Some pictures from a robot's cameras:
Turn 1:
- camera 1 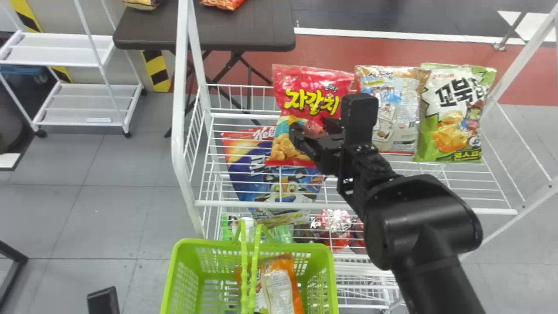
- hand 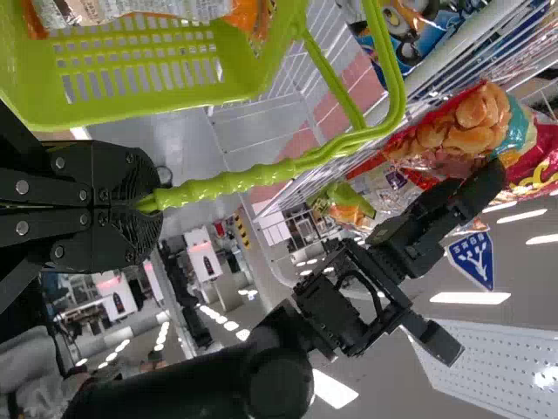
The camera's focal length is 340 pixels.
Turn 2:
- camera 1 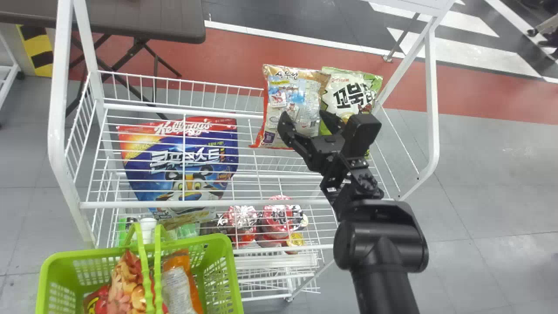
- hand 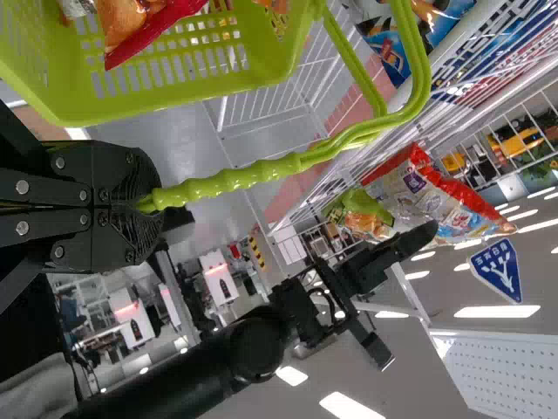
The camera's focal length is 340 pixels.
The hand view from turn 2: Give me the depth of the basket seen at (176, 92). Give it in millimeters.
316 millimeters
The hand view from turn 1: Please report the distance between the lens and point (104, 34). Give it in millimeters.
306 millimeters
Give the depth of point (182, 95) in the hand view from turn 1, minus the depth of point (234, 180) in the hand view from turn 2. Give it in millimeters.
151 millimeters
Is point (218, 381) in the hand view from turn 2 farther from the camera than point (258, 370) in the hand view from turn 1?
yes
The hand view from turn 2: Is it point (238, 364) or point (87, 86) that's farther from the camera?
point (238, 364)
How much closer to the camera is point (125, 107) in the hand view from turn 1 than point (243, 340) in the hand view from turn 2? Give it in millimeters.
92 millimeters
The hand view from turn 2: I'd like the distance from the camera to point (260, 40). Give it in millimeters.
326 millimeters
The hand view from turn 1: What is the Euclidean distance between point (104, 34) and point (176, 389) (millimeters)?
330 millimeters
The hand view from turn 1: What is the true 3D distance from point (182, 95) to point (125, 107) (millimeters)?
54 millimeters
